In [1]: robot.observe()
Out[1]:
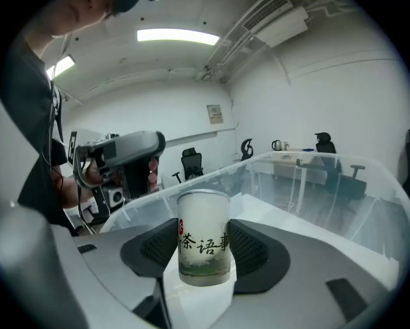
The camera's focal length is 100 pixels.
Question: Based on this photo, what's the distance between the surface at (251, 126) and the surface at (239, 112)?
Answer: 57 centimeters

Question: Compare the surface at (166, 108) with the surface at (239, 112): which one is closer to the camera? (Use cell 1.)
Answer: the surface at (166, 108)

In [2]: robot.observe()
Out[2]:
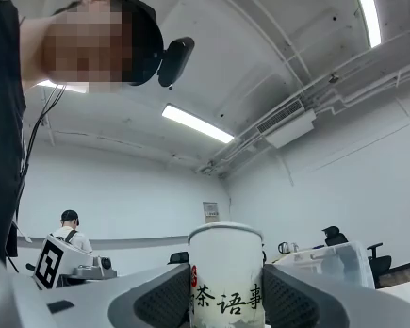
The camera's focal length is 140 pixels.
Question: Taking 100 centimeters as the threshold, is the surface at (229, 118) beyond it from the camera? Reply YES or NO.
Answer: YES

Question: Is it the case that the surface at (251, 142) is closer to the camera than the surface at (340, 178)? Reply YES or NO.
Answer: NO

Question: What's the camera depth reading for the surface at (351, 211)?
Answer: 150 centimeters

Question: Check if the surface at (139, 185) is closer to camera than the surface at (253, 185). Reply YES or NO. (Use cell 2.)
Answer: YES

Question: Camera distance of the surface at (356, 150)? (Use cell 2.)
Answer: 166 centimeters

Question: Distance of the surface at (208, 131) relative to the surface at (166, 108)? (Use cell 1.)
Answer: 122 centimeters

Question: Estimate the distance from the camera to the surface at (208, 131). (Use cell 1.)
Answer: 263 centimeters

